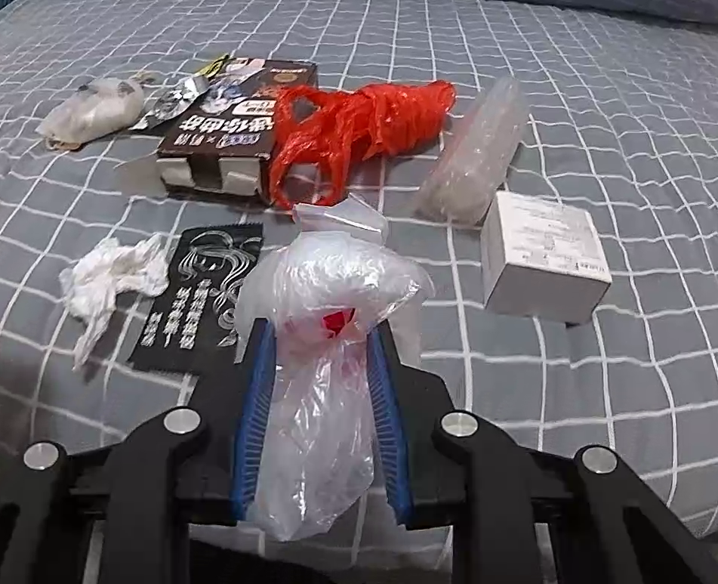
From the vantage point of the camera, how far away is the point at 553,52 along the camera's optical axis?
56.7cm

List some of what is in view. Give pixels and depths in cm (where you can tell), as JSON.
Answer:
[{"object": "tissue", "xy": [118, 281], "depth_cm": 25.1}, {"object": "crumpled clear plastic bag", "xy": [322, 281]}, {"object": "red plastic bag", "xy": [359, 130], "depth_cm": 32.1}, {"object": "clear pack", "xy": [480, 152]}, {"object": "black wrapper", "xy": [201, 296], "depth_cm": 26.9}, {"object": "grey checked bed sheet", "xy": [654, 334], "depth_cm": 27.1}]

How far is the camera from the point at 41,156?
1.154 ft

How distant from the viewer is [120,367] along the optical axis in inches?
9.38

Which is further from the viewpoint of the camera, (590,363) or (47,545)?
(590,363)

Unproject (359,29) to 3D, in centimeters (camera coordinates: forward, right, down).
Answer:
(58.2, 0.6, -36.8)

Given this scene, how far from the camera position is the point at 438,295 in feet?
0.916

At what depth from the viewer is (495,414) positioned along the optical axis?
23.2 centimetres

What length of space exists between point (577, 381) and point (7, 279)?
14.95 inches

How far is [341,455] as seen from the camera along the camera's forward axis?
0.123 m

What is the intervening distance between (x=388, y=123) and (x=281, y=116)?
0.271 feet

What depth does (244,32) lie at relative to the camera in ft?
1.841

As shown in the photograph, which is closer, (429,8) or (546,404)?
(546,404)

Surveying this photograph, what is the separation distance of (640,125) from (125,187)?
529 millimetres

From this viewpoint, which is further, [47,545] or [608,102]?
[608,102]

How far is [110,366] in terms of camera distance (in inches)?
9.38

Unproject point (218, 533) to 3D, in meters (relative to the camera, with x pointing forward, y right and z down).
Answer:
(0.224, -0.073, 0.135)

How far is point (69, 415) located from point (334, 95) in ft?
0.939
